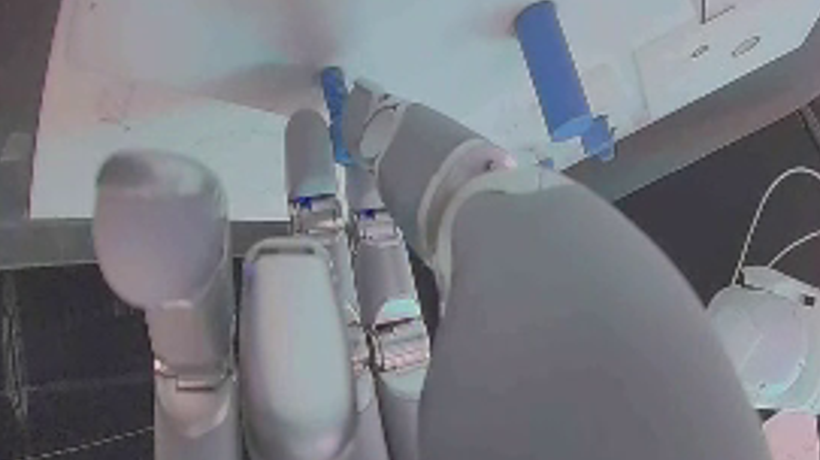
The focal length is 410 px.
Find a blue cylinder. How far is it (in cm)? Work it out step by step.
Location: (543, 43)
Edges: (532, 8), (574, 134)
Size in pixels = √((574 - 532)² + (134 - 8)²) = 133 px
Actual size ≈ 4.2 cm
Distance = focal length × actual size / size in pixels = 410 × 4.2 / 133 = 12.9 cm
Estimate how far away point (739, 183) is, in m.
0.636
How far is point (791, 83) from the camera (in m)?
0.390
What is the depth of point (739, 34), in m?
0.216
